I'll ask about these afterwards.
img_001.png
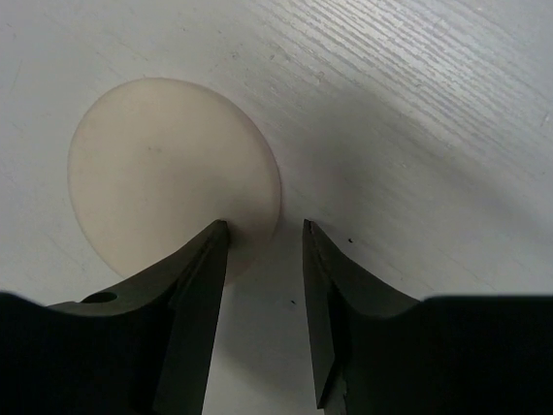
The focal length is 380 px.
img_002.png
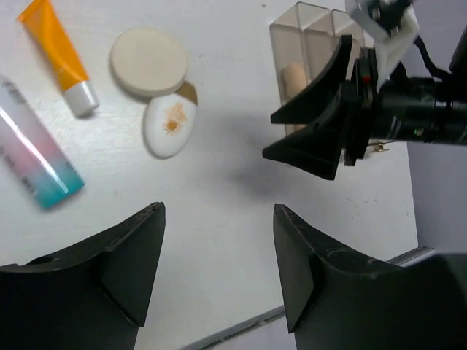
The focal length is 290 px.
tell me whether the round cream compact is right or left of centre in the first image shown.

left

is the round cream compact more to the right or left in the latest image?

left

